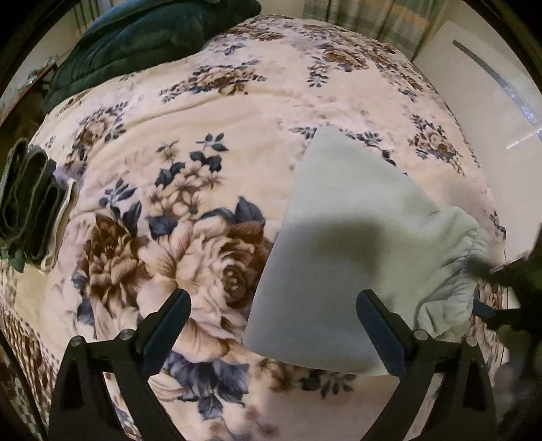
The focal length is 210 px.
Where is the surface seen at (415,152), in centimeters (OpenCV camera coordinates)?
(31.0, -16.8, 34.5)

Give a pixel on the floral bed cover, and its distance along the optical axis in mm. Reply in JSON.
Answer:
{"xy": [217, 112], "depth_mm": 325}

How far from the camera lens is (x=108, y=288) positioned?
199 millimetres

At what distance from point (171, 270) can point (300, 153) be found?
0.811 feet

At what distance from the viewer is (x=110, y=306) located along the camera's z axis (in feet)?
0.63

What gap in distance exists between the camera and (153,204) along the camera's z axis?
25.3cm

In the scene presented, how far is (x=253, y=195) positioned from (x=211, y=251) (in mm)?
92

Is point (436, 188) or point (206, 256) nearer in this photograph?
point (206, 256)

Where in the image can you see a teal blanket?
(136, 37)

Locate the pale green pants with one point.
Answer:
[352,258]

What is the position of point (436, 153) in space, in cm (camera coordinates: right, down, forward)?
(39.4, -18.4, 35.3)

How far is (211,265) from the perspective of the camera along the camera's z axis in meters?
0.23

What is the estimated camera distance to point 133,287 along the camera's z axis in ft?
0.68

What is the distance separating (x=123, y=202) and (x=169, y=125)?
0.16 m

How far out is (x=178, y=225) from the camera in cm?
24.6

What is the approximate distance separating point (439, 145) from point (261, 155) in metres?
0.46

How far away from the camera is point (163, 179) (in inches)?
10.58

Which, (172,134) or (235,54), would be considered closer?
(172,134)

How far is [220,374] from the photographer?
185 millimetres

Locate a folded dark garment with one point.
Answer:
(30, 210)

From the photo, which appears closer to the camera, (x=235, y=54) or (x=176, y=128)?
(x=176, y=128)
